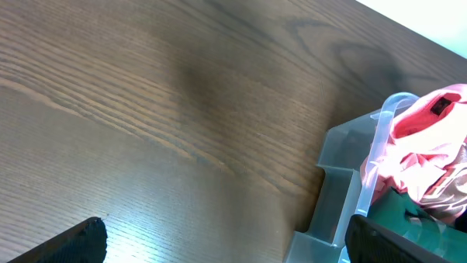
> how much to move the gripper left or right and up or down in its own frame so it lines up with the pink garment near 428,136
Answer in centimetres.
Right by 20.4 cm, down by 3.1 cm.
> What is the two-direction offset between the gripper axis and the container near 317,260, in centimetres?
Right by 12.2 cm, down by 19.8 cm.
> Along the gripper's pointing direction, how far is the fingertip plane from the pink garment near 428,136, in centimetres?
15.0 cm.
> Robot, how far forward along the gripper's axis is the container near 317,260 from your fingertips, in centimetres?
14.3 cm.
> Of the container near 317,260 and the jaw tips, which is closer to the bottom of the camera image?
The container near 317,260.
